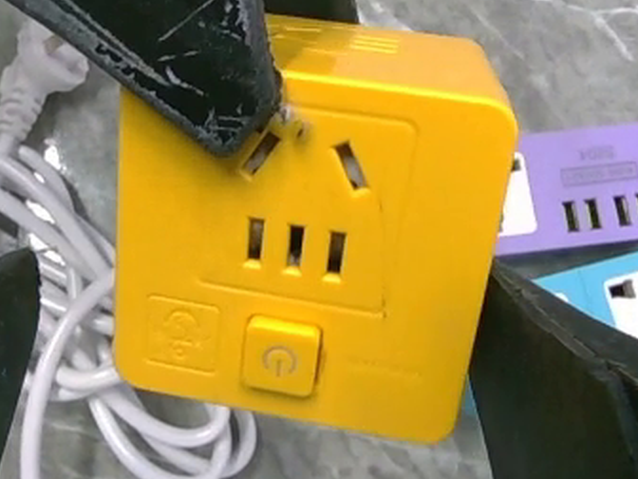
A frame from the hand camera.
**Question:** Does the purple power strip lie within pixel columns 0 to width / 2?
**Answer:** no

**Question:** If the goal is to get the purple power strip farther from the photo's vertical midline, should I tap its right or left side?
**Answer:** left

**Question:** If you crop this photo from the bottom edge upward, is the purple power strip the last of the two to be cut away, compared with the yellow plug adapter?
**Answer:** yes

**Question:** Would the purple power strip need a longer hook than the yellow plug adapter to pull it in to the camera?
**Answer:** yes

